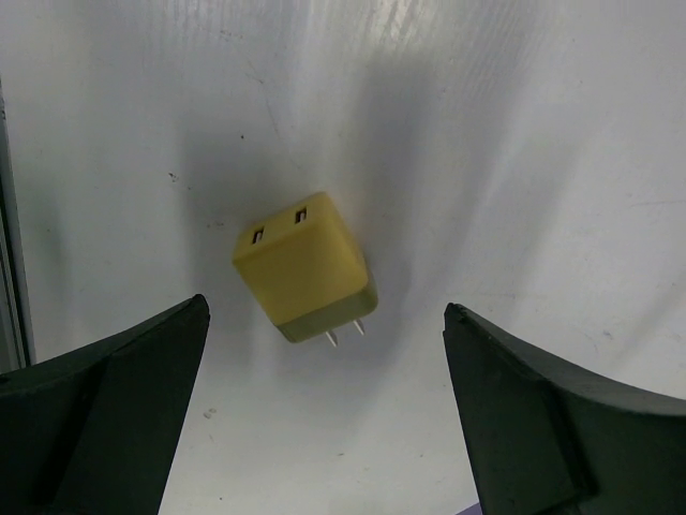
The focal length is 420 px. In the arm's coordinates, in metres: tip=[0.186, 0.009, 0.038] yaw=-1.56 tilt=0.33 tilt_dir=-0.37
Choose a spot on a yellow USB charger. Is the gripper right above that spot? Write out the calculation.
Yellow USB charger: at (298, 258)
Going straight down, the gripper lands at: (323, 299)
Offset right in the picture ≈ -0.009 m
Offset up in the picture ≈ 0.017 m
Picture right, in the arm's axes = (cos(yaw), sin(yaw)) = (cos(-1.56), sin(-1.56)) = (0.011, -1.000)
Picture up, in the arm's axes = (-sin(yaw), cos(yaw)) = (1.000, 0.011)
Move = offset right × picture right + offset up × picture up = -0.009 × (0.011, -1.000) + 0.017 × (1.000, 0.011) = (0.017, 0.009) m
Target = tip + move = (0.186, 0.009) + (0.017, 0.009) = (0.203, 0.018) m
Length of the move = √(0.017² + 0.009²) = 0.019 m
Lined up (within 0.02 m)? 0.019 < 0.02, so yes
